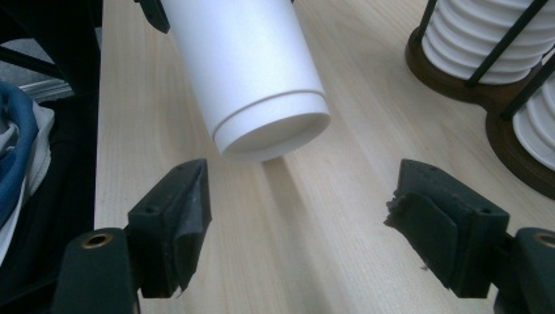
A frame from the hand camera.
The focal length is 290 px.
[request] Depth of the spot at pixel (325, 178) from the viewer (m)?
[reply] Depth: 0.195 m.
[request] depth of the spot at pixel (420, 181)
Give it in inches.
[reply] The camera is 3.3 in from the spot at pixel (420, 181).
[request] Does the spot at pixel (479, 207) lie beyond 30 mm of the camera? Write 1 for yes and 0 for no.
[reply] 1
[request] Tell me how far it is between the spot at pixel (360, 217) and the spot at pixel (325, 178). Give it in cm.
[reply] About 3.5 cm apart.
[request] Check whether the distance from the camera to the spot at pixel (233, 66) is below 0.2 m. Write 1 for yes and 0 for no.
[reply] 1
